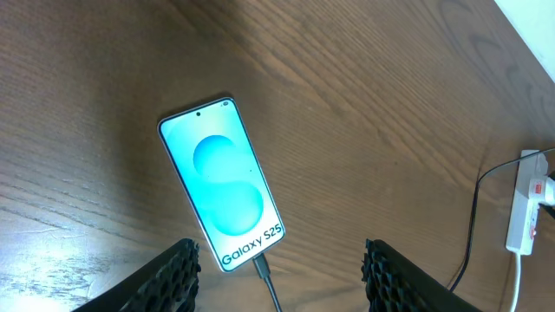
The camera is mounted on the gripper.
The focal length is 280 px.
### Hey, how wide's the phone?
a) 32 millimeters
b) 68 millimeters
b

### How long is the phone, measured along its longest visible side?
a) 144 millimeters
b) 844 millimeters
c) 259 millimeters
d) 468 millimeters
a

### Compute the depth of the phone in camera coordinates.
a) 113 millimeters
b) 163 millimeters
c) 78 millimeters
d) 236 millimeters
d

